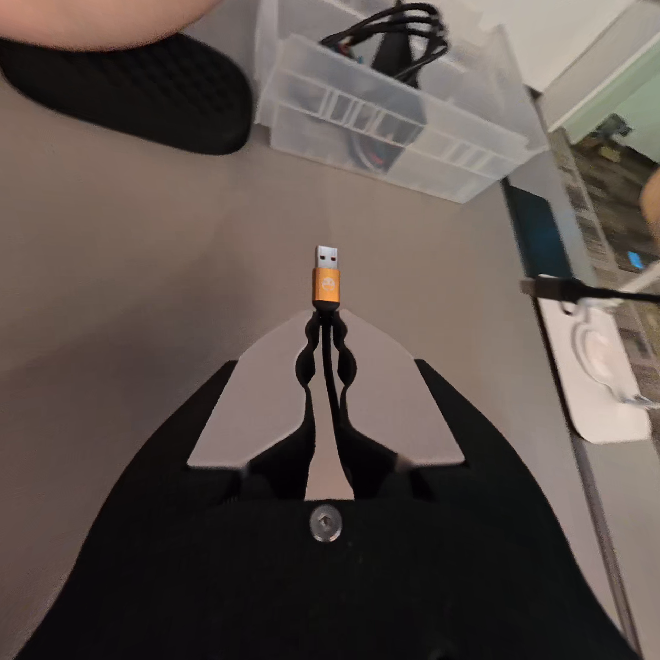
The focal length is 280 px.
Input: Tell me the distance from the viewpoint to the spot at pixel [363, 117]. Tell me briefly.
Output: The distance between the lens and the spot at pixel [363, 117] is 10.1 in.
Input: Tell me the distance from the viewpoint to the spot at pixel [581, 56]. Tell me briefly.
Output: The distance between the lens and the spot at pixel [581, 56] is 90.8 in.
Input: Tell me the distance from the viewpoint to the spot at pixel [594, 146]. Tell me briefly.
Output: The distance between the lens and the spot at pixel [594, 146] is 111.7 in.
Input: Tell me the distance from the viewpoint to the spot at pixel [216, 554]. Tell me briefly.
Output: The distance between the lens and the spot at pixel [216, 554] is 1.8 in.
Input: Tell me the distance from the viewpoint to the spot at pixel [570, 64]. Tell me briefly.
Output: The distance between the lens and the spot at pixel [570, 64] is 93.4 in.
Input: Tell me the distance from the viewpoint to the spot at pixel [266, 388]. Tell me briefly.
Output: The distance between the lens and the spot at pixel [266, 388] is 3.3 in.
